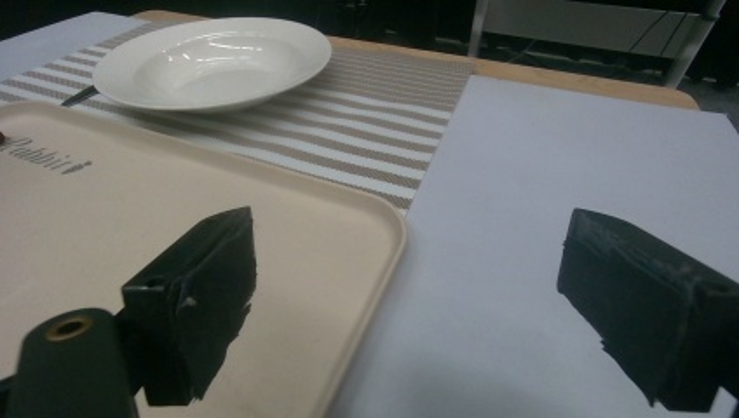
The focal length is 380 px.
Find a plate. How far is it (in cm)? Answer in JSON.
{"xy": [208, 65], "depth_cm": 40.4}
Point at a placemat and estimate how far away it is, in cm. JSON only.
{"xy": [349, 129], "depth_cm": 32.3}
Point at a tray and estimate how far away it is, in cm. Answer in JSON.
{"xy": [108, 185], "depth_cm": 26.6}
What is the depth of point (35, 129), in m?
0.321
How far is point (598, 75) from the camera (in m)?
1.747
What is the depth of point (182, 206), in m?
0.250
